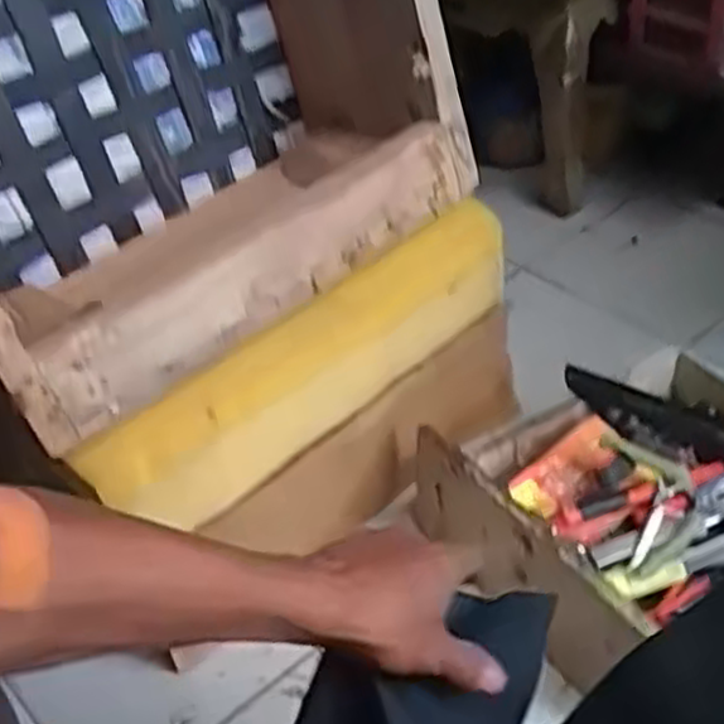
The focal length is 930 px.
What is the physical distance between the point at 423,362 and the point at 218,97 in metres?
0.357

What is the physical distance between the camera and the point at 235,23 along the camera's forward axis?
102.1 cm

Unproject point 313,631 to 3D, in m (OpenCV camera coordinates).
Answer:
(-0.022, 0.126, 0.431)

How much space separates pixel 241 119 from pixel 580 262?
0.655 m

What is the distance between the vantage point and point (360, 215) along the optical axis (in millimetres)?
879

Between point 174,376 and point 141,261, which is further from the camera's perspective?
point 141,261

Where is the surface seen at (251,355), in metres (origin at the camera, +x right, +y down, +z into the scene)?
(-0.097, -0.005, 0.845)

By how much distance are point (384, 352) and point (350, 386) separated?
0.049 m

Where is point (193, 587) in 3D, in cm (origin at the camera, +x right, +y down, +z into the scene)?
(-7.1, 9.7, 40.1)

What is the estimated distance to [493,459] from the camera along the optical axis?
3.237 feet

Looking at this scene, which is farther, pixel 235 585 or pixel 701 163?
pixel 701 163

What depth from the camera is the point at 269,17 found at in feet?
3.478

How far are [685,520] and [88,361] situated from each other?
576mm

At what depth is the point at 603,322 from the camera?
141.5 centimetres

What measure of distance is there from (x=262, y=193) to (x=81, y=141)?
198mm

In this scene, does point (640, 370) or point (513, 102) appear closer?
point (640, 370)

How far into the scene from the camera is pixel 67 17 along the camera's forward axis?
85.1cm

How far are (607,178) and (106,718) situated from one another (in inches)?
40.69

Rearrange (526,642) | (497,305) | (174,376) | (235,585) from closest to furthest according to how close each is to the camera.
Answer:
(235,585), (526,642), (174,376), (497,305)

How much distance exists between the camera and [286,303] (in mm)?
867

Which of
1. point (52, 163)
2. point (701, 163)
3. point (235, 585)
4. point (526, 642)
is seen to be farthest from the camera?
point (701, 163)

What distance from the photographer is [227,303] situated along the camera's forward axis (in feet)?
2.710

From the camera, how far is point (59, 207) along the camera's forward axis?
3.051ft
